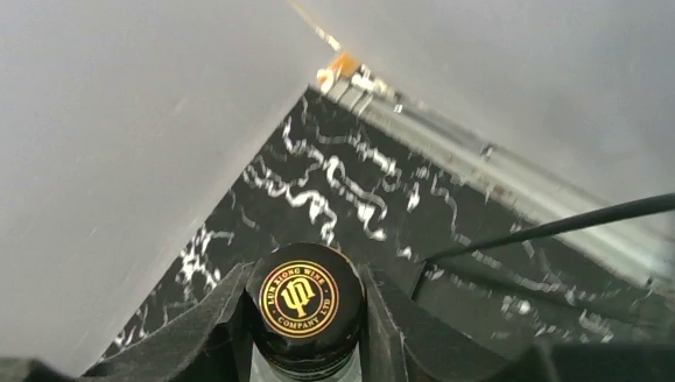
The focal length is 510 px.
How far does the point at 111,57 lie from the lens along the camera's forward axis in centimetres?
47.8

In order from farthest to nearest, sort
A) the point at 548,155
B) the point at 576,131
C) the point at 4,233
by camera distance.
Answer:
the point at 4,233
the point at 548,155
the point at 576,131

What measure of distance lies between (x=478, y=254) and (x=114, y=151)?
38.1 cm

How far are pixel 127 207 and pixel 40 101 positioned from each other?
14.7cm

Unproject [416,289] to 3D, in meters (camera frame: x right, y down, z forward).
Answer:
(0.061, 0.076, 0.391)

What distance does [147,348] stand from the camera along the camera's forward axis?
0.081 metres

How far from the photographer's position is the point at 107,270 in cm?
57.7

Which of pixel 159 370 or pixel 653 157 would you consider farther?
pixel 653 157

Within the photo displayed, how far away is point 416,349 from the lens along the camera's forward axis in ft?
0.265

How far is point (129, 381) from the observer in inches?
2.38

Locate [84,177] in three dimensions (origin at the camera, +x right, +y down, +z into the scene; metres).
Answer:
(-0.267, -0.014, 0.520)

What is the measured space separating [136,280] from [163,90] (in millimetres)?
237

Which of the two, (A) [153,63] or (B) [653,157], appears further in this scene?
(A) [153,63]

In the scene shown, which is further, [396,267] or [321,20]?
[321,20]

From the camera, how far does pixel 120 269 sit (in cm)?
58.7

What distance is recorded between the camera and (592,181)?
0.328 meters

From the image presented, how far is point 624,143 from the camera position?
235mm

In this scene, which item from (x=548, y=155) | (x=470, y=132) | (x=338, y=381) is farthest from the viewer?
(x=470, y=132)

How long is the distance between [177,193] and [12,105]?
19.3 centimetres

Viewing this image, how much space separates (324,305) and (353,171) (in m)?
0.375

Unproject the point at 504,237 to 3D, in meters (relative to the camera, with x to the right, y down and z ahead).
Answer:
(0.120, 0.033, 0.368)

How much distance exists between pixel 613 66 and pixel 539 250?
7.60 inches

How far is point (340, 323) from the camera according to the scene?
0.116 meters
